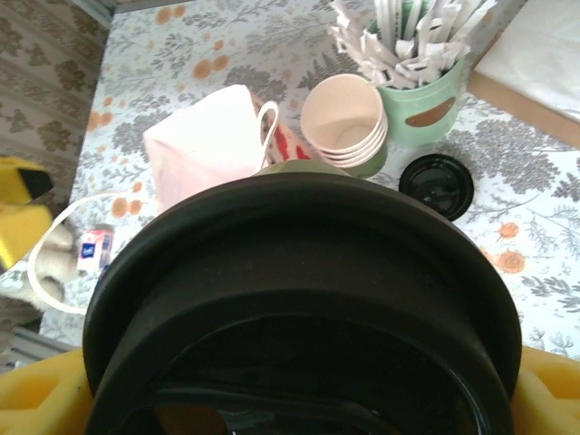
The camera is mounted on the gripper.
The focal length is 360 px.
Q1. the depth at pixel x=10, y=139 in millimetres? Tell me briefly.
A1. Approximately 685 mm.

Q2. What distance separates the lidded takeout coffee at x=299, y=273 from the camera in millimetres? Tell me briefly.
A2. Approximately 50 mm.

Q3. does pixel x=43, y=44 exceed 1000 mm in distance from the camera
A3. No

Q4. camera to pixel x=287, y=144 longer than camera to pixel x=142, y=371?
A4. Yes

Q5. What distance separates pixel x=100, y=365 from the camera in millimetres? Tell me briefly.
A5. Roughly 74 mm from the viewpoint.

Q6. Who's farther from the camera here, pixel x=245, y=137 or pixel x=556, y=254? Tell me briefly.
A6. Pixel x=556, y=254, by depth.

